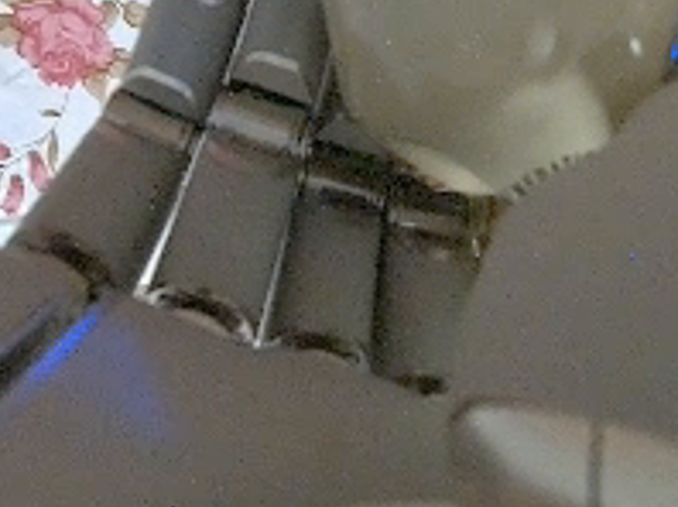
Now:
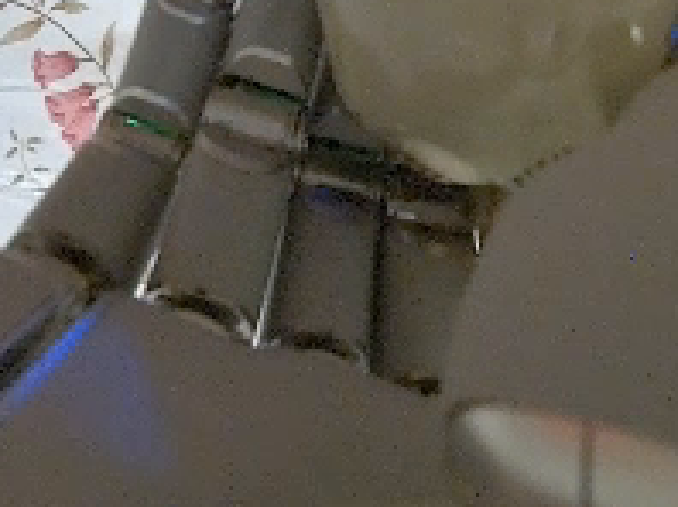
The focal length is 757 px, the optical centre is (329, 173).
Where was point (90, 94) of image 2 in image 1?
hidden
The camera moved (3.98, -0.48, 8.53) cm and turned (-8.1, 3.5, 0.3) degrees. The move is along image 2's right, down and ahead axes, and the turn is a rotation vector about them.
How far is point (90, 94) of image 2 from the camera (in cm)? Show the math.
In image 1: hidden, so can't triangulate
Depth ≈ 43.2 cm
